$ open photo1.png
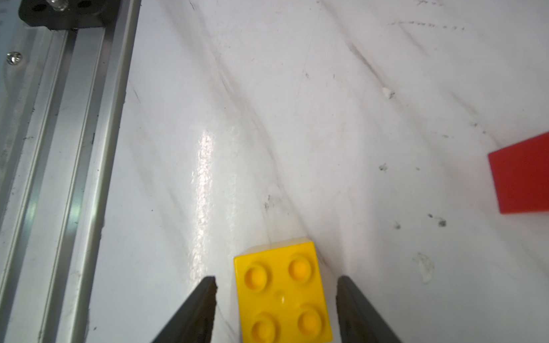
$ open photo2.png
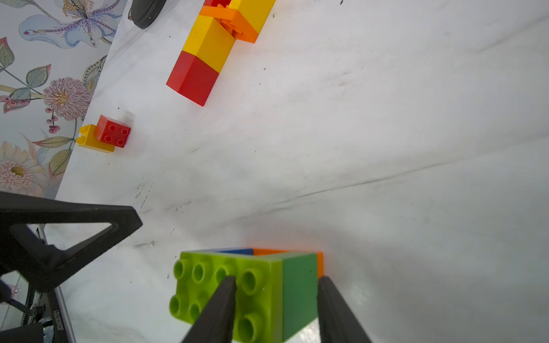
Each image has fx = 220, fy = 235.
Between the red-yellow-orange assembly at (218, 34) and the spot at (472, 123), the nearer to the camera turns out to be the spot at (472, 123).
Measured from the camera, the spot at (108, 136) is 32.8 centimetres away.
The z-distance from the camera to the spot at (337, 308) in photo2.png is 7.9 centimetres.
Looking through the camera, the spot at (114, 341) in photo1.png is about 11.8 centimetres away.
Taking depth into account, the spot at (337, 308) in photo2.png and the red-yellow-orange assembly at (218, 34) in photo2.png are 24.0 centimetres apart.
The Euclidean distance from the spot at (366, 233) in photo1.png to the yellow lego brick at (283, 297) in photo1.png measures 5.8 centimetres.
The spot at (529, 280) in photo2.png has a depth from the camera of 9.2 centimetres.
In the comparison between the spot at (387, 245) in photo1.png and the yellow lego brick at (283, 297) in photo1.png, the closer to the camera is the yellow lego brick at (283, 297) in photo1.png.
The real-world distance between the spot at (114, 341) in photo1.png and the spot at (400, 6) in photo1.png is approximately 25.6 centimetres.
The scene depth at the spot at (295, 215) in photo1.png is 12.5 centimetres.
